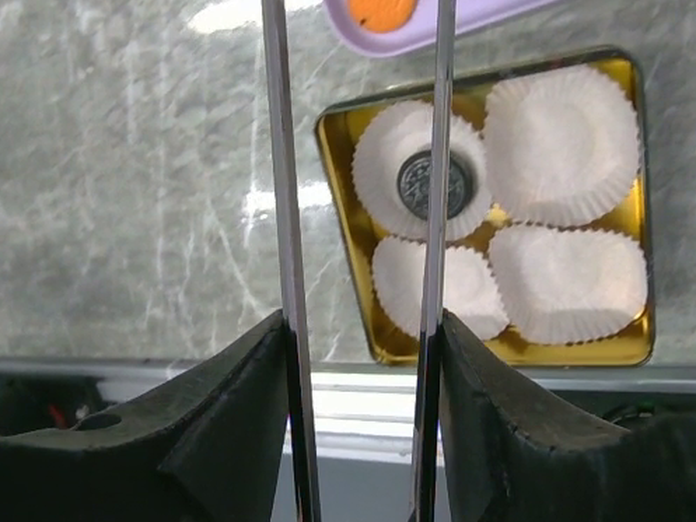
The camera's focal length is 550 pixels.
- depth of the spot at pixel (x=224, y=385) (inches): 4
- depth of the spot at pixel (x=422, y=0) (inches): 12
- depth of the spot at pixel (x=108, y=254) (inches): 19
